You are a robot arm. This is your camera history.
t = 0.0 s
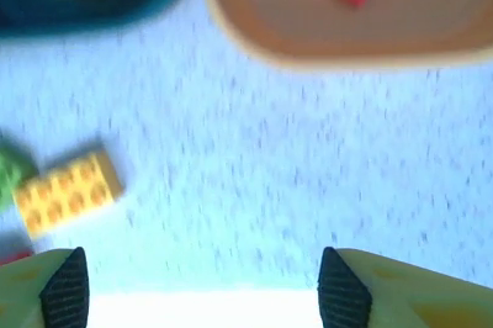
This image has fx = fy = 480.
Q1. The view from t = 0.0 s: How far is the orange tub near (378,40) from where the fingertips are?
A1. 220 mm in a straight line.

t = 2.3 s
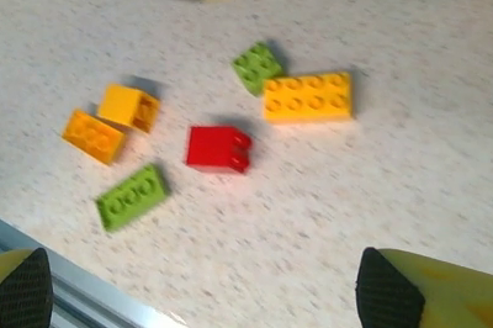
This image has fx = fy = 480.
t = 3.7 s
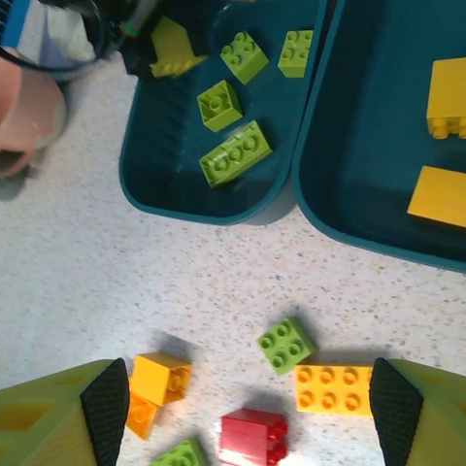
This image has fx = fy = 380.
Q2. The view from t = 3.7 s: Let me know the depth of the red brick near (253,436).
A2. Roughly 268 mm from the viewpoint.

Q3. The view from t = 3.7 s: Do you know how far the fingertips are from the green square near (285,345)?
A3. About 195 mm from the green square near (285,345).

